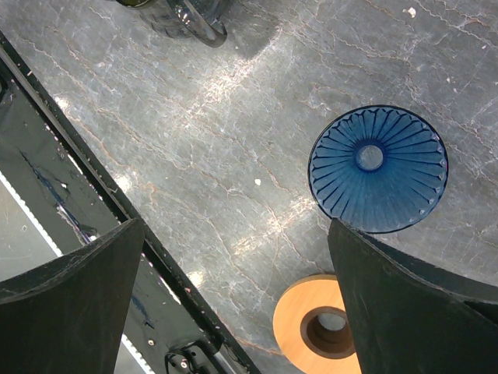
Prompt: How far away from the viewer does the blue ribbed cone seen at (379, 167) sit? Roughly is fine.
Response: 0.31 m.

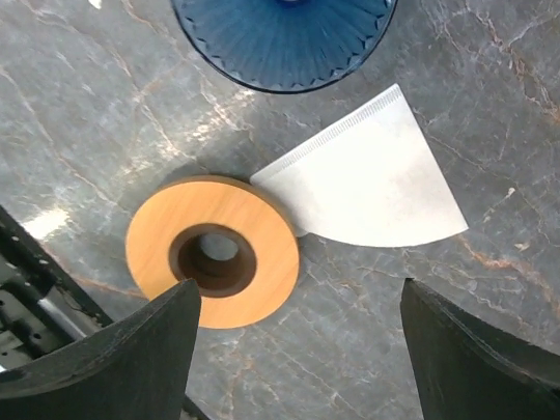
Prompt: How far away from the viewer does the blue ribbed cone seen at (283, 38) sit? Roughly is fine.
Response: 0.23 m.

